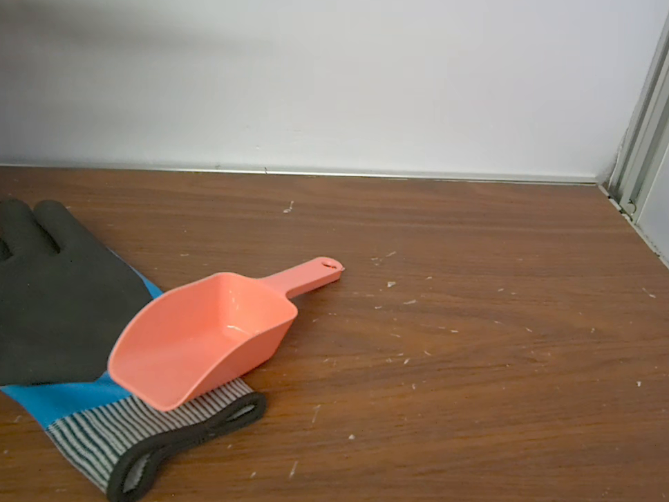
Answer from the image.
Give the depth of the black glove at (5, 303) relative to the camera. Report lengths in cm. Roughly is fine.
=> approximately 27 centimeters
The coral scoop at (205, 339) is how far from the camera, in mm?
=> approximately 251 millimeters
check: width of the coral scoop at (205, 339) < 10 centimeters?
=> yes
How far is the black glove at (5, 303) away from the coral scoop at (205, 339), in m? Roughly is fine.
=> approximately 0.12 meters
